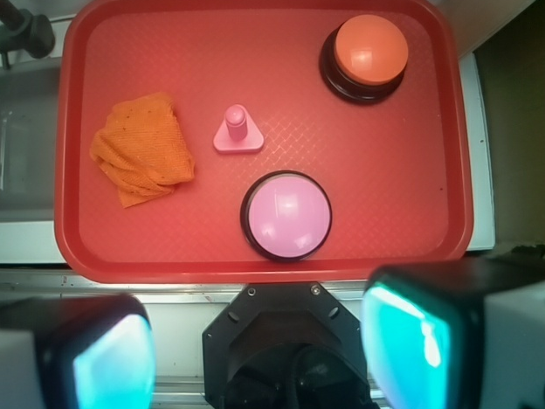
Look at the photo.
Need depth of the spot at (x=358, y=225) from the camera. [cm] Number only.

28

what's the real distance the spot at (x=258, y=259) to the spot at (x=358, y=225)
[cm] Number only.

10

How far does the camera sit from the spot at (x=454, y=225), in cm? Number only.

29

